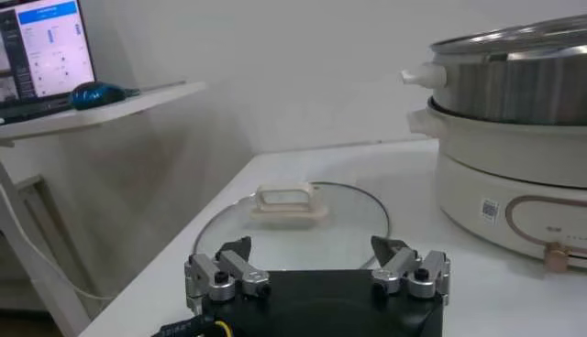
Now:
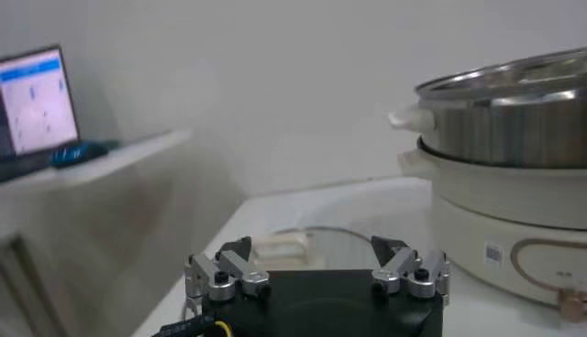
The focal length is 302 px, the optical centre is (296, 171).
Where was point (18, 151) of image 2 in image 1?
[39, 94]
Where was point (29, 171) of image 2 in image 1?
[51, 111]
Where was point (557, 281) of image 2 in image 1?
[546, 236]
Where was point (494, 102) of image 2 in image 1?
[510, 56]
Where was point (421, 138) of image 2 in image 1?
[432, 98]
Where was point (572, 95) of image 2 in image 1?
[586, 50]
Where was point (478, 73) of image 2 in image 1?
[499, 34]
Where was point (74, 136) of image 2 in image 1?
[91, 81]
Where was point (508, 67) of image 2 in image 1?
[532, 29]
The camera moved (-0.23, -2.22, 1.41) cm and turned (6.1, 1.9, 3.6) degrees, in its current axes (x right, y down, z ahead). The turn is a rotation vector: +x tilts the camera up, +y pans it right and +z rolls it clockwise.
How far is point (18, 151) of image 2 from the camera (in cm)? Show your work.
Same point in image 1: (39, 94)
Lens distortion: small
With the camera's turn undone = (39, 94) rotated by (-6.1, -1.9, -3.6) degrees = (23, 142)
Disparity in y = 142 - 151 = -9 px, too small to triangulate
Depth: about 75.1 cm
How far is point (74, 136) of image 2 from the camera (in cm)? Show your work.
Same point in image 1: (91, 81)
Lens distortion: small
With the camera's turn undone = (91, 81) rotated by (-6.1, -1.9, -3.6) degrees = (77, 127)
Disparity in y = 127 - 136 = -9 px, too small to triangulate
Depth: about 71.8 cm
